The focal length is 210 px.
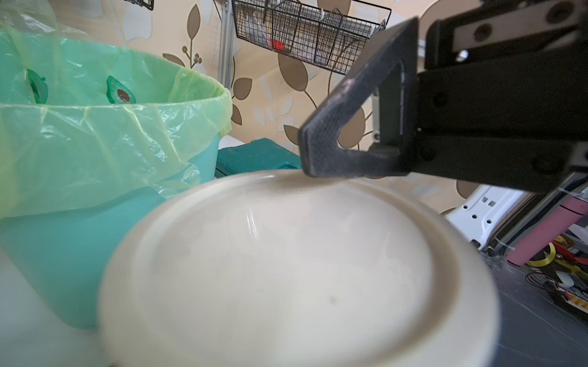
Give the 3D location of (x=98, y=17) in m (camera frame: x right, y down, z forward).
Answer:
(-0.404, -0.322, 0.424)

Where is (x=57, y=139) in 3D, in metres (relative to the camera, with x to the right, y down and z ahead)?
(-0.138, -0.024, 0.120)

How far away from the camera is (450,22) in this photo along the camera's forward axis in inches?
3.65

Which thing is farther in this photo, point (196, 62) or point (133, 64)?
point (196, 62)

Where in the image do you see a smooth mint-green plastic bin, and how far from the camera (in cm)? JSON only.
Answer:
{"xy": [64, 253], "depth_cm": 16.5}

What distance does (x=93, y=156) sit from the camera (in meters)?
0.133

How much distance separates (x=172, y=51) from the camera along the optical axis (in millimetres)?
585

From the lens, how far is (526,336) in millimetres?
399

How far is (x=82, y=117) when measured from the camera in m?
0.125

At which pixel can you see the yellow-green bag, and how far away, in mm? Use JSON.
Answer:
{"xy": [96, 143], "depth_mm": 132}

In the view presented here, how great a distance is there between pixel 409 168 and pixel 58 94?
0.382 metres

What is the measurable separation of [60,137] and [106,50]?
23.4 centimetres

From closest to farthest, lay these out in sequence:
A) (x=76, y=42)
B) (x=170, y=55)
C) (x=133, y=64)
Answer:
1. (x=76, y=42)
2. (x=133, y=64)
3. (x=170, y=55)

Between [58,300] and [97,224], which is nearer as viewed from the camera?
[97,224]

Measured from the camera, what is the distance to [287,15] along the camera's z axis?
20.71 inches

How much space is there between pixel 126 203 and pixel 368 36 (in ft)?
2.045

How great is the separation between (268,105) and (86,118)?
68.1 cm

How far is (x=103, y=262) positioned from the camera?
0.625ft

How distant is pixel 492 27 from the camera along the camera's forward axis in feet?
0.272
